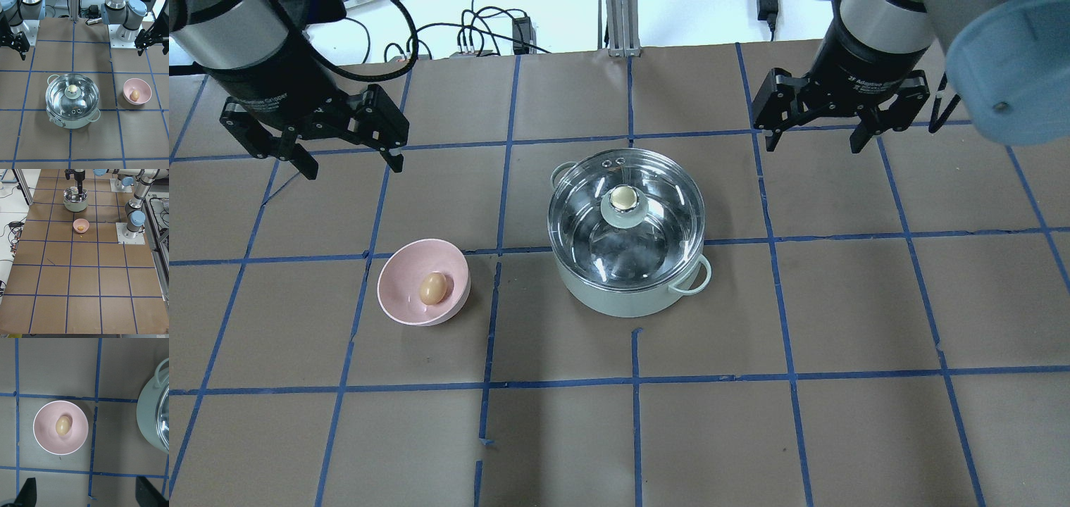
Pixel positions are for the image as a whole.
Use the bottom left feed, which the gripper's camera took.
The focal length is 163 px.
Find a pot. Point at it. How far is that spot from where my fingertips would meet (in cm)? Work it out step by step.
Where the fingertips would meet: at (84, 481), depth ~ 16.0 cm
Pot: at (148, 419), depth ~ 39.7 cm
Ahead = object depth - fingertip depth = 39.7 - 16.0 = 23.7 cm
Right of the fingertips ~ 17.3 cm
Down from the fingertips ~ -6.6 cm
Straight-line distance = sqrt(ahead**2 + right**2 + down**2) = sqrt(23.7**2 + 17.3**2 + (-6.6)**2) = 30.1 cm
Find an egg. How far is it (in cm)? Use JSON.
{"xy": [63, 425], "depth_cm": 46.8}
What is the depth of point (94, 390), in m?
0.486
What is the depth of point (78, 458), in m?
0.522
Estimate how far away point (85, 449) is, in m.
0.517
